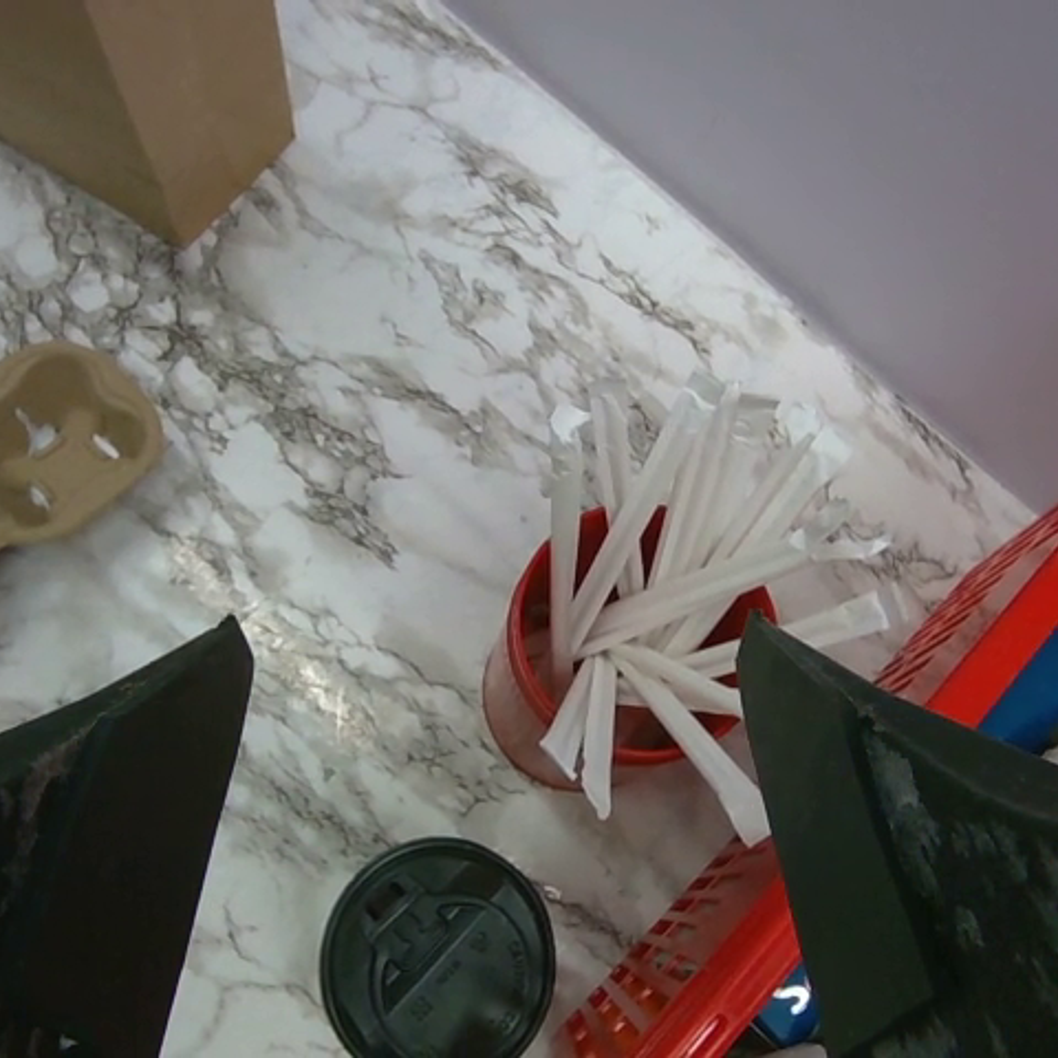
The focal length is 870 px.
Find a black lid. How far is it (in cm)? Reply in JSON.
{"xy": [439, 937], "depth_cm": 32.5}
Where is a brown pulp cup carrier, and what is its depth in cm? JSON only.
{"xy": [51, 435], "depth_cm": 49.5}
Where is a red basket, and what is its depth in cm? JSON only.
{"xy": [679, 1015], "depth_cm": 22.3}
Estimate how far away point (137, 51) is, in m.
0.427
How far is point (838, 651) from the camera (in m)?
0.513
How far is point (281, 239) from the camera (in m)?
0.564
